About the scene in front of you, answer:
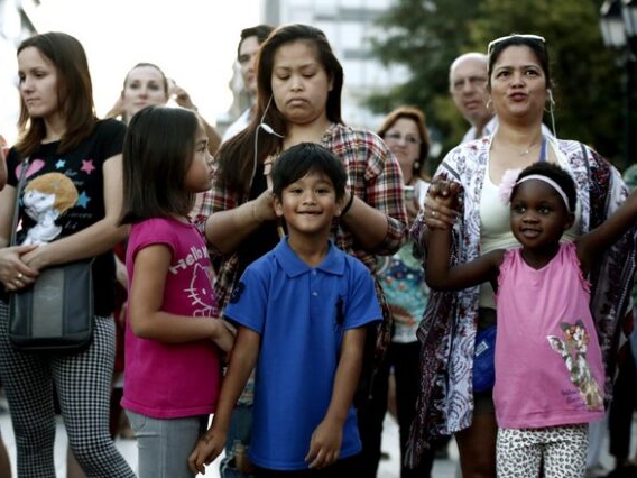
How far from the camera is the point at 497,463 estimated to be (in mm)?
4429

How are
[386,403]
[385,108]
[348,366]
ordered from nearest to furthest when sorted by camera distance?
[348,366]
[386,403]
[385,108]

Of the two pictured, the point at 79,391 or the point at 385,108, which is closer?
the point at 79,391

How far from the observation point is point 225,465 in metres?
4.50

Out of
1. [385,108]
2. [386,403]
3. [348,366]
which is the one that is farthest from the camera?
[385,108]

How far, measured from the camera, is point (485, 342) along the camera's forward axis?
15.1 ft

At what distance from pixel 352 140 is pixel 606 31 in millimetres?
12266

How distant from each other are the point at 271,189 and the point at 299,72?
0.55 metres

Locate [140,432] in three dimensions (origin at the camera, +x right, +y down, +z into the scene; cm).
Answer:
(-62, 67, 421)

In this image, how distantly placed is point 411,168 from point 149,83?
6.93ft

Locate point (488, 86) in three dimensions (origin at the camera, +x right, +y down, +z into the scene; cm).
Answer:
(69, -62, 494)

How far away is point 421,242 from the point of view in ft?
15.8

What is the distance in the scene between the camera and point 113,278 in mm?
5151

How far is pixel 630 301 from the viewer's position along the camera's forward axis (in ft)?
16.1

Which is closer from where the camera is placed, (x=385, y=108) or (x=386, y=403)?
(x=386, y=403)

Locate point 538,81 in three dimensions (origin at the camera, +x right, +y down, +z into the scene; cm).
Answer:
(86, -62, 475)

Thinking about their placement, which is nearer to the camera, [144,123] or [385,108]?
[144,123]

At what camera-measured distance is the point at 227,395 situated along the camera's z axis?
13.7ft

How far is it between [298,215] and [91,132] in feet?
4.22

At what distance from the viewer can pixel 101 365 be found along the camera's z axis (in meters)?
4.84

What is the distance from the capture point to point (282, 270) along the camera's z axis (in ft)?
13.9

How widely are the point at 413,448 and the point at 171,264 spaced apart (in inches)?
49.3

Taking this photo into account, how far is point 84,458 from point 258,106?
61.0 inches
